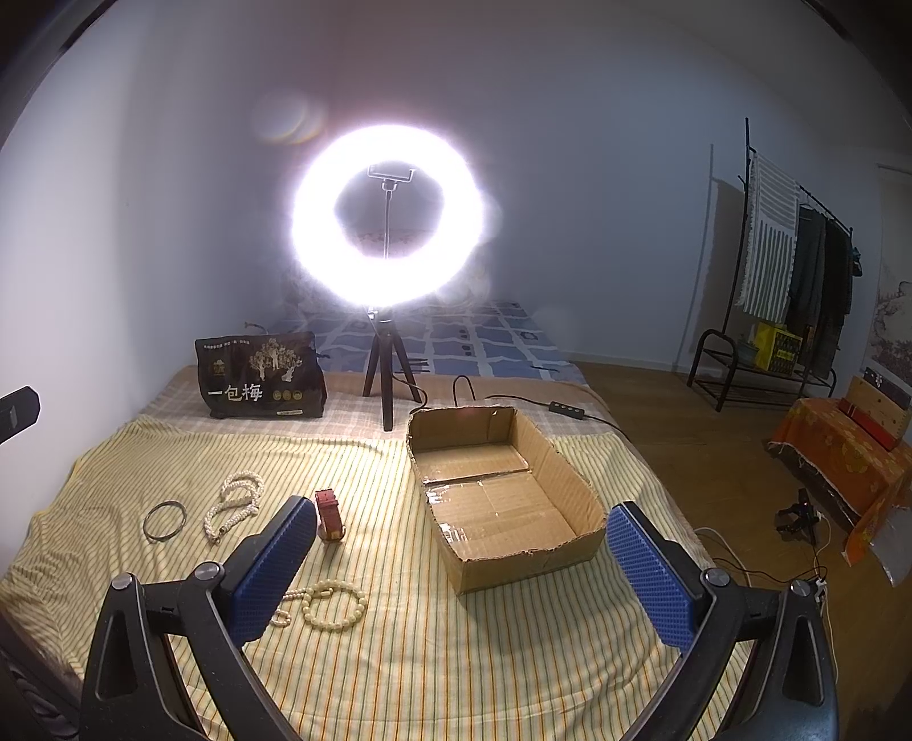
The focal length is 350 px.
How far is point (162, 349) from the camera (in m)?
0.581
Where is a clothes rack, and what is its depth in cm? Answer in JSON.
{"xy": [727, 389], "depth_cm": 145.9}
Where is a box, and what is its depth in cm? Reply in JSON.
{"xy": [514, 513], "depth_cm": 41.0}
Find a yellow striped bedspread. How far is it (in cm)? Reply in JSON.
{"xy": [562, 654], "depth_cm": 24.3}
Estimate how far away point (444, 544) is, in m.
0.295
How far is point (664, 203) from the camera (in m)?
1.550
